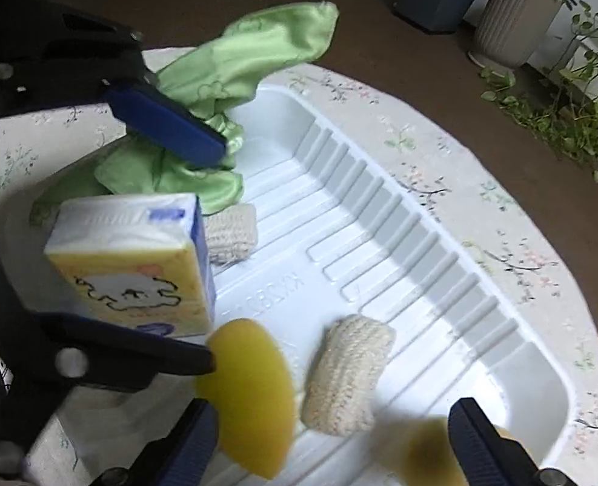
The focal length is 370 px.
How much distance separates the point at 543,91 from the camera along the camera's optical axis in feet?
4.301

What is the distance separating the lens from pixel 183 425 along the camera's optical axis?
0.088 metres

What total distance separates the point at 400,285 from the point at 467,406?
0.105 metres

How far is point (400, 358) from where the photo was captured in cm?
17.1

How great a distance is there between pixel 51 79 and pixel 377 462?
0.645ft

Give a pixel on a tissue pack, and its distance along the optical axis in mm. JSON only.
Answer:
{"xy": [137, 265], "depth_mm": 111}

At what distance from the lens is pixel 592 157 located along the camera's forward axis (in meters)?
1.134

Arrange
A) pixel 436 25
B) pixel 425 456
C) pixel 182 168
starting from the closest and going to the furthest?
pixel 425 456
pixel 182 168
pixel 436 25

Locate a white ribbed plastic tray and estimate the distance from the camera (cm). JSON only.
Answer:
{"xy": [451, 273], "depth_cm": 17.9}

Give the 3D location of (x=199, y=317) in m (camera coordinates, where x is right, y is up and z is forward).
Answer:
(-0.041, -0.030, 0.147)

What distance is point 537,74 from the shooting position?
137.4cm

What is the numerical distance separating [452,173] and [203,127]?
0.594 ft

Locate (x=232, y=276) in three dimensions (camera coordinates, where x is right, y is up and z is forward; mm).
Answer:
(-33, -16, 185)

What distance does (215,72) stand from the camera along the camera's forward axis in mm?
140

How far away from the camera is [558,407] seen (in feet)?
0.455

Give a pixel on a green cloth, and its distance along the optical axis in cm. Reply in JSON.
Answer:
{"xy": [234, 55], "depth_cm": 14.0}

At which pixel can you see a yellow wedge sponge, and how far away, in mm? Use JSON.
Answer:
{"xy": [249, 394], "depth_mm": 126}

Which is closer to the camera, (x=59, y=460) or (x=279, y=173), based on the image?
(x=59, y=460)

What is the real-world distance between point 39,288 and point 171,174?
0.098 m

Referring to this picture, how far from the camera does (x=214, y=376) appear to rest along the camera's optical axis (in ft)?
0.426

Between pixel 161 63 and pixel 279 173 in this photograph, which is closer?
pixel 279 173

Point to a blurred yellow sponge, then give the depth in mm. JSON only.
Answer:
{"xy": [427, 460], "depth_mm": 119}
